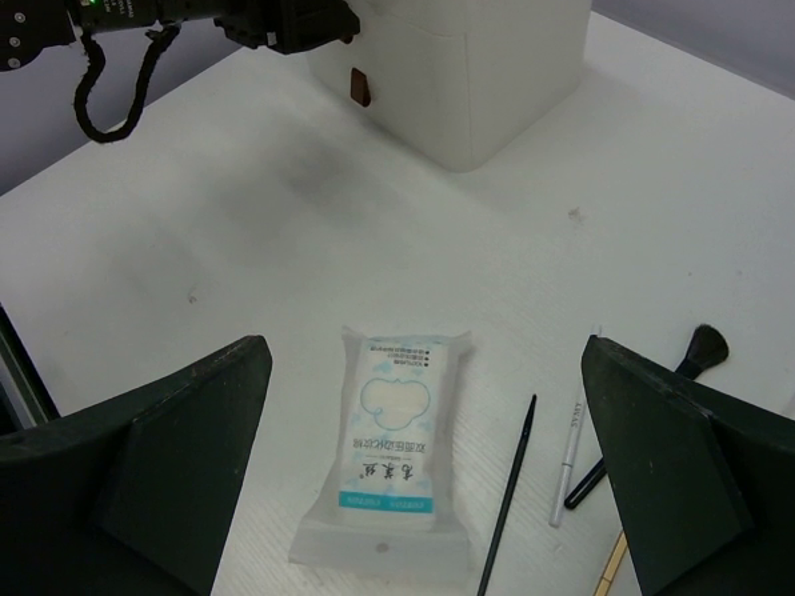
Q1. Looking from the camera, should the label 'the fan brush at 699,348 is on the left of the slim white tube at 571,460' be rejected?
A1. yes

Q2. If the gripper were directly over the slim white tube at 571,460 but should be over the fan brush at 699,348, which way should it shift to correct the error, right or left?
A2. right

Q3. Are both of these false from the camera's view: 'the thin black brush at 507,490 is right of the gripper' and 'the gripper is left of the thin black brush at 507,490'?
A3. no

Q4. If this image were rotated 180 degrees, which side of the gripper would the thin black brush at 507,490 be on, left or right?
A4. left

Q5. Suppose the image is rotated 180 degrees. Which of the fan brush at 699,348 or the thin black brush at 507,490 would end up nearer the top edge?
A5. the thin black brush

